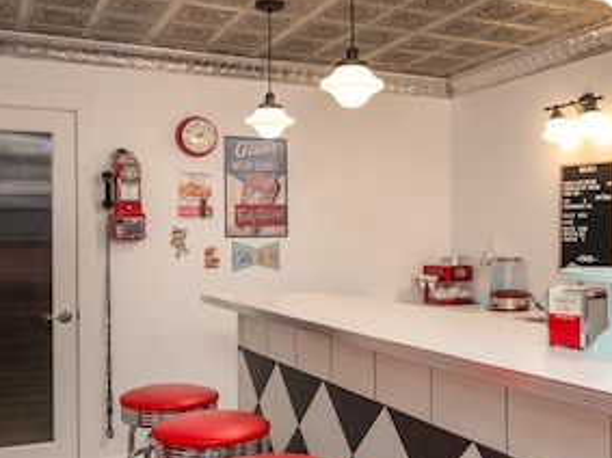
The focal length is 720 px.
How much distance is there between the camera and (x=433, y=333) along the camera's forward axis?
1988 mm

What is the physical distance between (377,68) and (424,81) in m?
0.43

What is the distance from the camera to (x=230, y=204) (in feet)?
14.8

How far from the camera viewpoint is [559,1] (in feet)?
11.7

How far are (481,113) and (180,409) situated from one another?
3.15 metres

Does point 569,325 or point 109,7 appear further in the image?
point 109,7

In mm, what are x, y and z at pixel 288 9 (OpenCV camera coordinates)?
(-86, -1107, 3648)

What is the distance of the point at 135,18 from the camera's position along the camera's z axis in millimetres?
3780

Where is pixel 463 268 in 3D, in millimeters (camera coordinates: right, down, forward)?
(1087, 276, 4935)

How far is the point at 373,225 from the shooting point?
4985mm

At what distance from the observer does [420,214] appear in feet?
16.9

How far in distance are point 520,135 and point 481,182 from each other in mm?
471

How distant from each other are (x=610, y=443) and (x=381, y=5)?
8.80 feet

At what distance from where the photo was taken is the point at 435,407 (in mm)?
1944

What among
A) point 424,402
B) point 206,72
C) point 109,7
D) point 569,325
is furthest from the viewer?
point 206,72

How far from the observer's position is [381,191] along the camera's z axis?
5.01 metres

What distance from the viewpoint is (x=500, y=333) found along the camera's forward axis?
1996 mm

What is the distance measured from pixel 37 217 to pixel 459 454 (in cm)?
298

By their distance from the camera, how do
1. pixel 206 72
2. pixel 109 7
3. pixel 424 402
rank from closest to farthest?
pixel 424 402
pixel 109 7
pixel 206 72

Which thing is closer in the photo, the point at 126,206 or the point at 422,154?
the point at 126,206

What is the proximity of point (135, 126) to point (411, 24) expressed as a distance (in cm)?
170

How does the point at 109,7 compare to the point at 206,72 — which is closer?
the point at 109,7

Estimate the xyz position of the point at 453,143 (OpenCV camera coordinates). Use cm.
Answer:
(107, -62, 525)
